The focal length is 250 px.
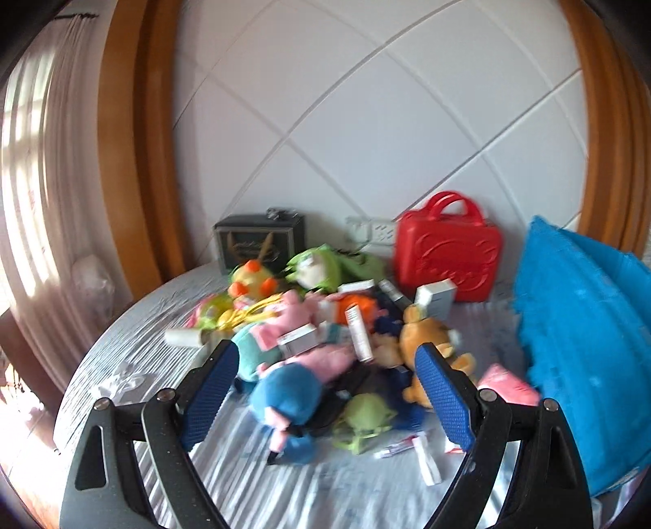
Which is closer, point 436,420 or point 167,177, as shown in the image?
point 436,420

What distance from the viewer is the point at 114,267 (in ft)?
3.422

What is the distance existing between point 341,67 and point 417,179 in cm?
40.5

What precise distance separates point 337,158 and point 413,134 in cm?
23.2

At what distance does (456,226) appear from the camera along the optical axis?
540 mm

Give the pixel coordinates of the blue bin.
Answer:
(586,346)

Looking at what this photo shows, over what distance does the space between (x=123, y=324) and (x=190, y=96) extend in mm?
800

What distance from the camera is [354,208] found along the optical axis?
2.415ft

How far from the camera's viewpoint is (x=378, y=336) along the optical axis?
44.8cm

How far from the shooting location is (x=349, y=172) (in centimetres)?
68.8

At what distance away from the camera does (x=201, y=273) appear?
81.9cm

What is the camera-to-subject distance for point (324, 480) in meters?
0.268

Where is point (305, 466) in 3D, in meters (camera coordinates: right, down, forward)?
(-0.027, 0.281, 0.288)

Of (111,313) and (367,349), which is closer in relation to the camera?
(367,349)

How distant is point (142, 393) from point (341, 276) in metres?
0.527

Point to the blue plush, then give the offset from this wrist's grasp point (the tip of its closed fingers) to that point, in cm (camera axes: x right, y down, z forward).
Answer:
[285,396], offset (-5.4, 13.4, 18.5)

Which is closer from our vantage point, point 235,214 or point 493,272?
point 493,272

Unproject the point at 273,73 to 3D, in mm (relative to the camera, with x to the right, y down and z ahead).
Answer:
(-155, -619, 569)

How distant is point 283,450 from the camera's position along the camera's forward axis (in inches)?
12.01
